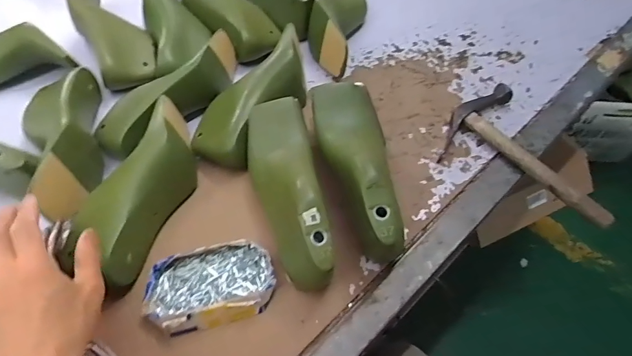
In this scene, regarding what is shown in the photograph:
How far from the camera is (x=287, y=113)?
19.33 inches

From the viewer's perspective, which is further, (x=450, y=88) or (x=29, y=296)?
(x=450, y=88)

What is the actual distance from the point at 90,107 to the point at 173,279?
28.4cm

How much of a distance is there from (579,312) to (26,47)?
1369mm

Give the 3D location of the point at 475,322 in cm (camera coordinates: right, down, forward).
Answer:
(43.6, 39.3, 110.4)

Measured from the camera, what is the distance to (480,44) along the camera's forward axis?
2.149 ft

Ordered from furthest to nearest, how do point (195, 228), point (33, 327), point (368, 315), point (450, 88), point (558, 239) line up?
point (558, 239) > point (450, 88) > point (195, 228) > point (368, 315) > point (33, 327)

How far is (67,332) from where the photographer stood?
29.6 centimetres

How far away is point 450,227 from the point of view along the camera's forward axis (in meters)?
0.474

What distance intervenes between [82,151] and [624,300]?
131.7 cm

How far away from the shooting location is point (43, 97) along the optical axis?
1.764 feet

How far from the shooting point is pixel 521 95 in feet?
1.986

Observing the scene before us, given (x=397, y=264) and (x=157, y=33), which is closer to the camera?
(x=397, y=264)

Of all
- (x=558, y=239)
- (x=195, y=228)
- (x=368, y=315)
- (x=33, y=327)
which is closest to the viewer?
(x=33, y=327)

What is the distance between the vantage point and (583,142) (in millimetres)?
1223

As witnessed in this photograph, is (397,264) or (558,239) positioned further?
(558,239)

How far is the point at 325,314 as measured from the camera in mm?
431

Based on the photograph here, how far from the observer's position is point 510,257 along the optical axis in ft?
4.052

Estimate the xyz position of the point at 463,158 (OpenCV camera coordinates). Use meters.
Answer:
(0.196, -0.025, 0.538)

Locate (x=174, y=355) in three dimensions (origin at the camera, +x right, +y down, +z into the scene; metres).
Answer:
(-0.140, 0.176, 0.401)

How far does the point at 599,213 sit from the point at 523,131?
0.145 meters

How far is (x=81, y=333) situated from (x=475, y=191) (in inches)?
17.44

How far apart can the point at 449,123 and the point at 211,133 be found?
321 millimetres
